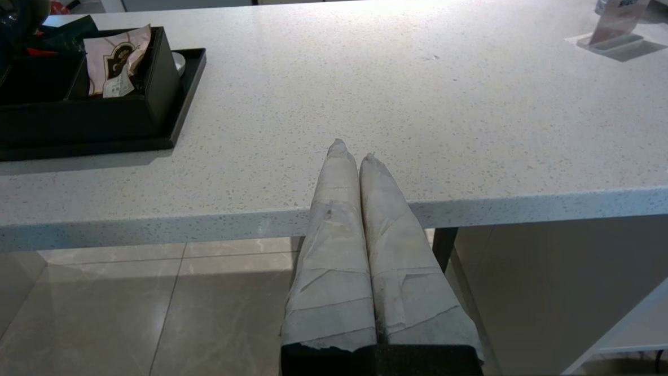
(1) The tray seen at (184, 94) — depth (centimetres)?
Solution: 42.9
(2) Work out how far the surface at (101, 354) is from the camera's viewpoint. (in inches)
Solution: 42.4
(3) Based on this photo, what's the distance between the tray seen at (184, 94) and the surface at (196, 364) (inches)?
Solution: 36.4
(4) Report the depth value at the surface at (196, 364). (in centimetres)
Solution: 105.7
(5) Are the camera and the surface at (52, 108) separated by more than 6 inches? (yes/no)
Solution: yes
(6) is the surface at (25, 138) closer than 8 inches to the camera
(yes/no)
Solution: no
